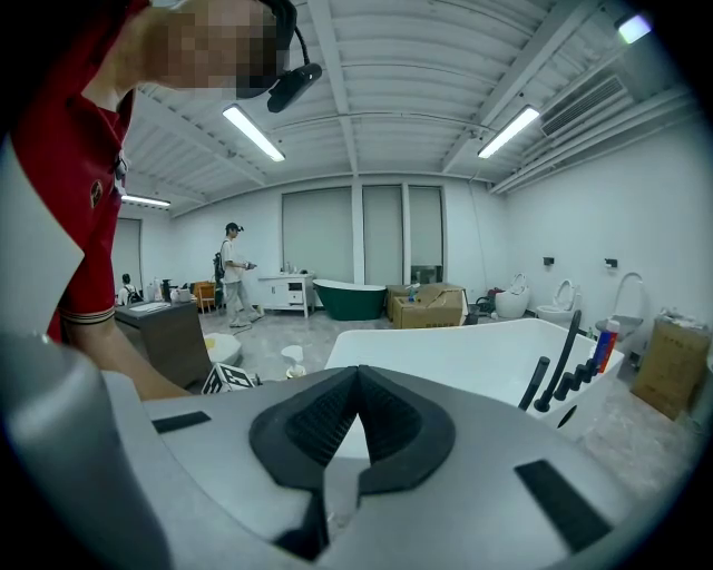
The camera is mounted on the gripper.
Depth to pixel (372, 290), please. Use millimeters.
2798
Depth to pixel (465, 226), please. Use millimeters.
3083
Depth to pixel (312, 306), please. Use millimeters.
3314
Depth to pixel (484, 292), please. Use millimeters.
3154
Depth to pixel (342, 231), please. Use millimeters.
3445
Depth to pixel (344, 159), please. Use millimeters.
2802
